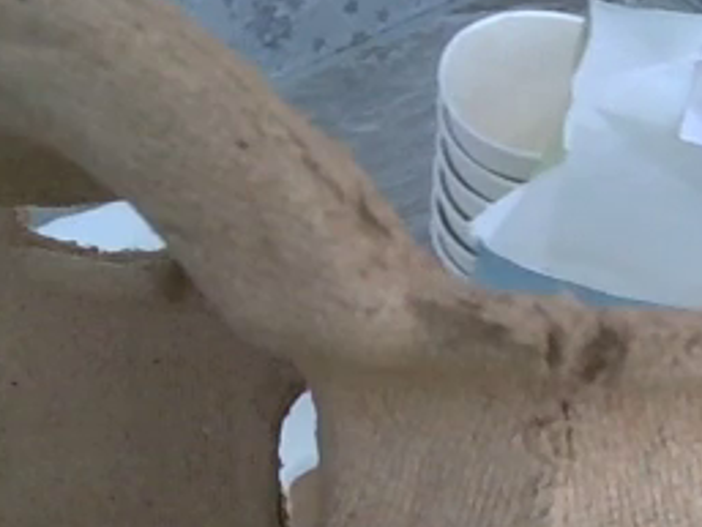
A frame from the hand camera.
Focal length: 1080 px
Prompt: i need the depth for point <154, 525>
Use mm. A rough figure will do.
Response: 102 mm

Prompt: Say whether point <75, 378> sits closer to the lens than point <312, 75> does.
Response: yes

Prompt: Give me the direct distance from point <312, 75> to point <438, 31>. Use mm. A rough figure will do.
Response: 95 mm

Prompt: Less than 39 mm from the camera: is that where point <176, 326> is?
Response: no

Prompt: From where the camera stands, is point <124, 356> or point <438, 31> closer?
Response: point <124, 356>

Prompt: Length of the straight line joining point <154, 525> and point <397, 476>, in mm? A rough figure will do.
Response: 47 mm

